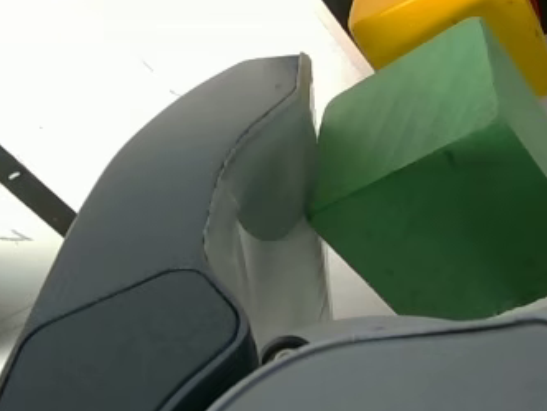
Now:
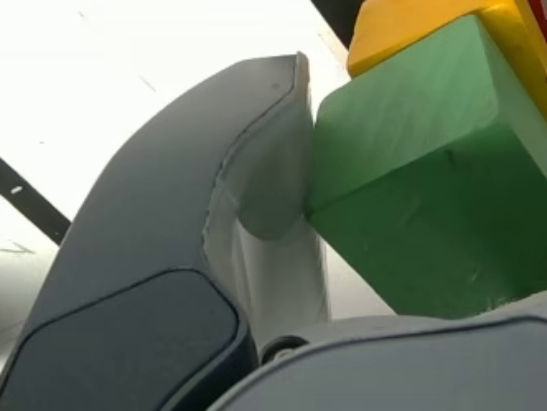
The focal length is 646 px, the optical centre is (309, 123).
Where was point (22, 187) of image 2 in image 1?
[20, 173]
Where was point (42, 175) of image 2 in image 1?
[40, 160]
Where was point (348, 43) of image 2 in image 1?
[345, 19]
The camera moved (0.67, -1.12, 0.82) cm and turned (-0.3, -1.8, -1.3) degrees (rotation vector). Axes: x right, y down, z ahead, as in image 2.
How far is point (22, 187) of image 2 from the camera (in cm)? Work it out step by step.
In image 1: (20, 173)
Lens distortion: small
Without the rotation = (20, 173) rotated by (0.3, 1.8, 1.3) degrees = (43, 163)
Disparity in y = 163 − 187 = -24 px
Pixels from centre = 163 − 123 = 40 px
Depth = (focal length × move down − pixels from centre × move ahead) / disparity = (646 × (-1.12) − 40 × 0.82) / (-24) = (-723.52 − 32.8) / (-24) = -756.32 / (-24) = 31.5 cm
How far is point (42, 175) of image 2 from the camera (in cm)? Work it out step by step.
In image 1: (40, 160)
Lens distortion: small
Without the rotation = (40, 160) rotated by (0.3, 1.8, 1.3) degrees = (63, 150)
Disparity in y = 150 − 175 = -25 px
Pixels from centre = 150 − 123 = 27 px
Depth = (focal length × move down − pixels from centre × move ahead) / disparity = (646 × (-1.12) − 27 × 0.82) / (-25) = (-723.52 − 22.14) / (-25) = -745.66 / (-25) = 29.8 cm
